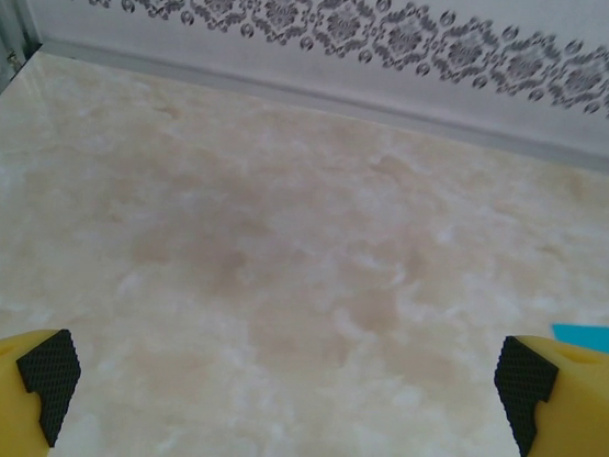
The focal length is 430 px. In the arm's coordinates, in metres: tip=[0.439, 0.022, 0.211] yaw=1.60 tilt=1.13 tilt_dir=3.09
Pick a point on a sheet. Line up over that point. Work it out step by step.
Sheet: pixel (598, 340)
Going straight down, the gripper lands: below the picture
Gap right in the picture ≈ 0.279 m
Gap up in the picture ≈ 0.088 m
Picture right, in the arm's axes = (cos(yaw), sin(yaw)) = (cos(1.60), sin(1.60)) = (-0.029, 1.000)
Picture up, in the arm's axes = (-sin(yaw), cos(yaw)) = (-1.000, -0.029)
Move = gap right * picture right + gap up * picture up = 0.279 * (-0.029, 1.000) + 0.088 * (-1.000, -0.029) = (-0.096, 0.276) m
New position = tip + move = (0.439, 0.022) + (-0.096, 0.276) = (0.343, 0.298) m
Distance to move = sqrt((-0.096)^2 + 0.276^2) = 0.292 m
Lined up before the move (within 0.02 m)? 0.292 >= 0.02, so no
